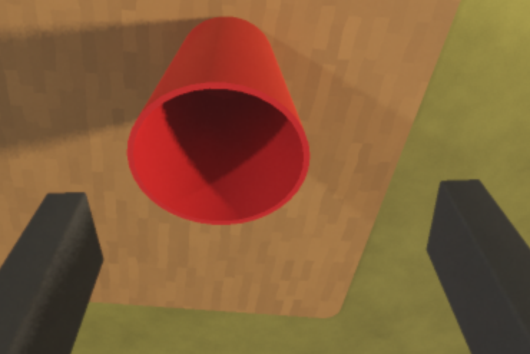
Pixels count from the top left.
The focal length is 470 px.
left/right distance from the fingertips to the cup at (x=219, y=131) 2.2 cm left.
Camera-to-cup at (x=219, y=131) range? About 29.9 cm.
